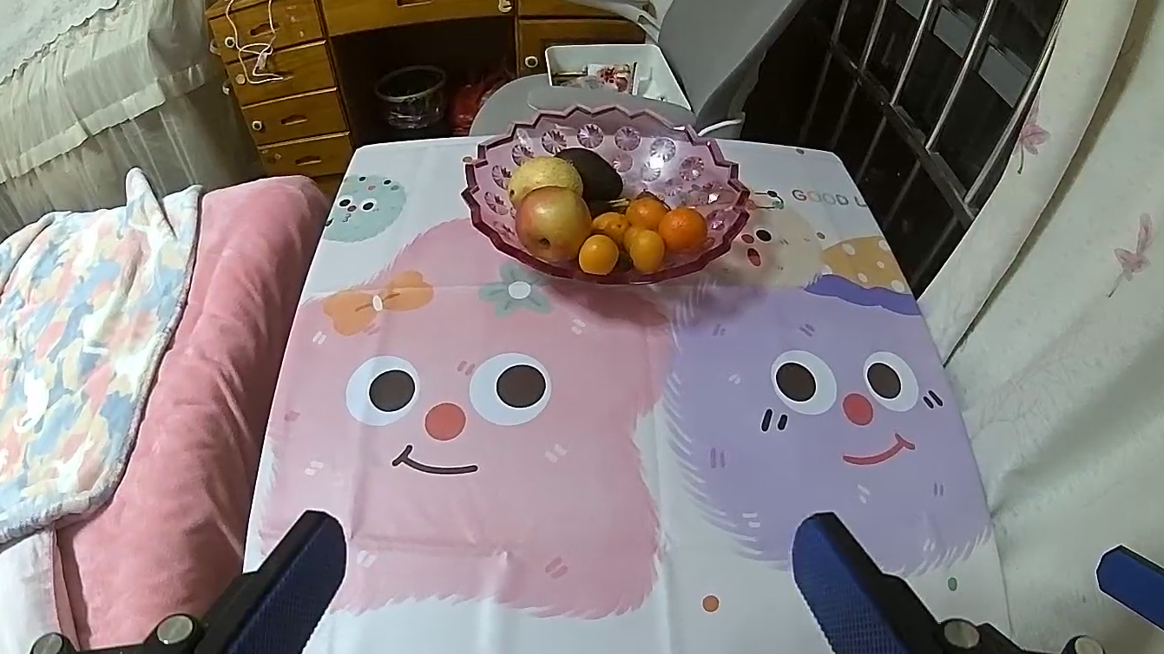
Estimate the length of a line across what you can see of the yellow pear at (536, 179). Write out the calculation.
Real size ≈ 6.9 cm
Opposite edges: (507, 184), (578, 173)
Size in the image = √((578 − 507)² + (184 − 173)²) = 72 px
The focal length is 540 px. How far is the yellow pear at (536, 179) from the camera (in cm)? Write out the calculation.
Distance = focal length × real size ÷ size in the image = 540 × 6.9 ÷ 72 = 51.8 cm
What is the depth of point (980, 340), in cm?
42.0
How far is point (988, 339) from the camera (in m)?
0.41
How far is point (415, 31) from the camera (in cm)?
146.6
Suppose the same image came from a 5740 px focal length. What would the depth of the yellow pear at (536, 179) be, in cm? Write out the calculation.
Distance = focal length × real size ÷ size in the image = 5740 × 6.9 ÷ 72 = 550.1 cm
